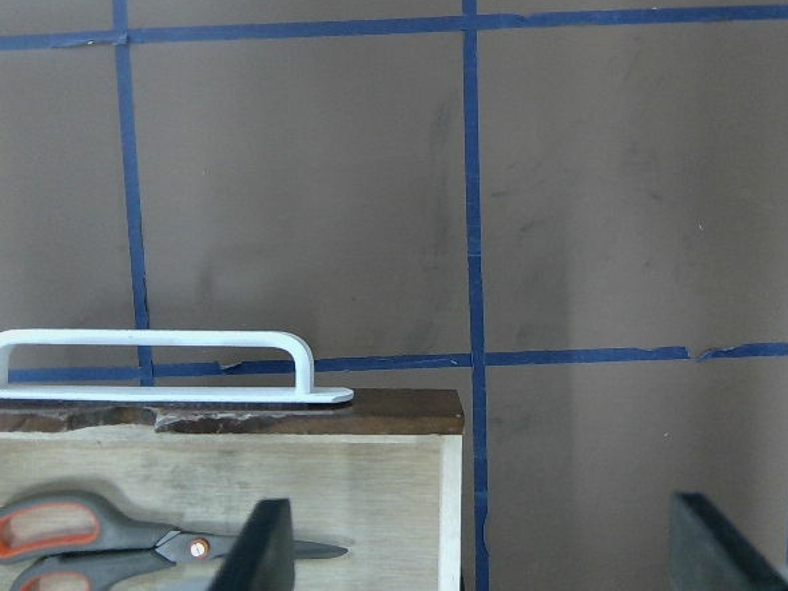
In the camera on the hand, the scissors are how much up or down from the gripper center line, in cm? 10.7 cm down.
How far is the white handle from the end effector fingertips, in cm? 16.7 cm.
gripper to the scissors: go left or go right? Left.
Ignoring left-right and up-down, how far ahead of the fingers along the gripper's pointing direction is the scissors, in cm? 17.5 cm.
